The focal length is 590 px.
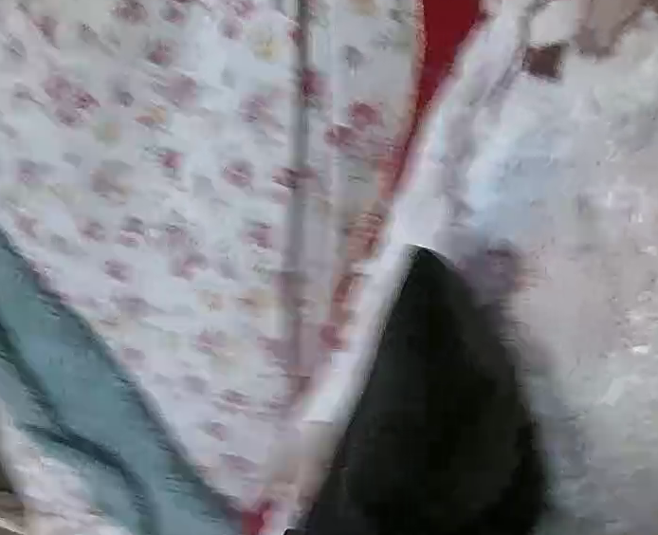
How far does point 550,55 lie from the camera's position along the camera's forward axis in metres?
0.191

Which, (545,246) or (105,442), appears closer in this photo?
(545,246)

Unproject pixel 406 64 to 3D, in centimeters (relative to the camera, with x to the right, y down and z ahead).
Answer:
(5.8, -16.5, 44.8)

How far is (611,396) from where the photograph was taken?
106 mm

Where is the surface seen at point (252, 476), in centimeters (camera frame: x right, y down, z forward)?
(-9.6, 24.9, 67.3)

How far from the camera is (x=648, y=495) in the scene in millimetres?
87

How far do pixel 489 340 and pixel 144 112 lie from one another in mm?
538

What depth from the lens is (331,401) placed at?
13.70 inches

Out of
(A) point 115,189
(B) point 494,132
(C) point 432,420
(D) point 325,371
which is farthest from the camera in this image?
(A) point 115,189

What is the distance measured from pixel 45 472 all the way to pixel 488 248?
965 mm

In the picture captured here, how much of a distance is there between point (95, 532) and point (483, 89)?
1019mm

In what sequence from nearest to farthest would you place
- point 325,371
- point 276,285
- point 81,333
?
point 325,371 < point 276,285 < point 81,333

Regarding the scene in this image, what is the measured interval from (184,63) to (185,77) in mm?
15

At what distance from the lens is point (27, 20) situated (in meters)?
0.568

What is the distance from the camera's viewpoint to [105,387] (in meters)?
0.732

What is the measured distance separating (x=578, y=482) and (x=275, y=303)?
468 mm

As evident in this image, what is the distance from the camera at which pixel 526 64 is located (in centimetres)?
20.7

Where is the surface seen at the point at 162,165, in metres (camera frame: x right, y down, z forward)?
(-0.177, -0.114, 0.607)

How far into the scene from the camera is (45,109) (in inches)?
24.00

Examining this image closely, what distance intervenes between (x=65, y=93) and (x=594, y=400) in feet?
2.104

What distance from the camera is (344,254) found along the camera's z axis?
527 mm

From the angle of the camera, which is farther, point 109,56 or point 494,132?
point 109,56

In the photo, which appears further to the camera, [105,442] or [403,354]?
[105,442]
